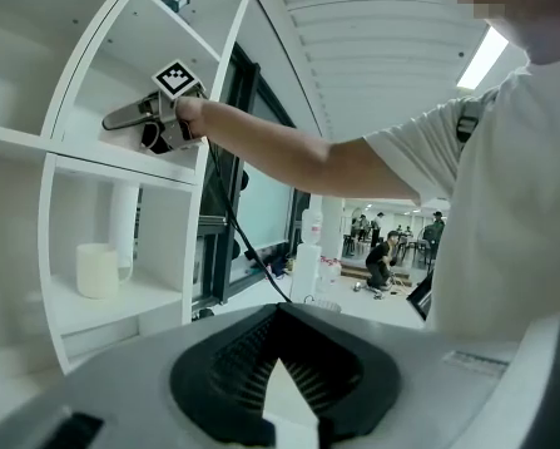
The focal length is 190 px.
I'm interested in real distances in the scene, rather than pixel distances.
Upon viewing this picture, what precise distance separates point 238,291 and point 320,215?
4.786 ft

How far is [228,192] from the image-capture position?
1.483 m

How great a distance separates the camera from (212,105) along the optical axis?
0.295 metres

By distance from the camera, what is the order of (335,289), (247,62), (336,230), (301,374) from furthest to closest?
(336,230) > (335,289) > (247,62) > (301,374)

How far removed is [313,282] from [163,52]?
2.554m

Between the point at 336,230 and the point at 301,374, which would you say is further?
the point at 336,230

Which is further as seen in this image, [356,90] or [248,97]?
[356,90]

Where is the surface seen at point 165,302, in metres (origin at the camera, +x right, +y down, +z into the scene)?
(-0.240, 0.170, 0.350)

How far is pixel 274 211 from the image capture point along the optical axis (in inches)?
101.88

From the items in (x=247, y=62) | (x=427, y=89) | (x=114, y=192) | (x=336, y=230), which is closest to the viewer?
(x=114, y=192)

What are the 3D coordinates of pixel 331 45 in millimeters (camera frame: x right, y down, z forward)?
(536, -1761, 1408)

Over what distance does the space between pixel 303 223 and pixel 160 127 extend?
7.785 feet

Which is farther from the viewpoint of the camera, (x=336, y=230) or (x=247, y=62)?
(x=336, y=230)

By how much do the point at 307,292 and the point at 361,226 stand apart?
322.1 cm

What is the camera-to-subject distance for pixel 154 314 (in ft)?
1.429

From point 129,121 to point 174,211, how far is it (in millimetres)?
214

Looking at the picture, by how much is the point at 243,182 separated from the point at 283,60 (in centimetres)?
127.8

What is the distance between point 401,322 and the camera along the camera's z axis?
2.150 metres

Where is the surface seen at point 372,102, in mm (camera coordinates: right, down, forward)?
(1315, -1686, 2214)

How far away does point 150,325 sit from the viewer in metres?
0.448

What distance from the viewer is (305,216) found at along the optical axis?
8.559 feet

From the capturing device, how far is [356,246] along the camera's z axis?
16.324 feet

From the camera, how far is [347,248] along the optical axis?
16.409 feet
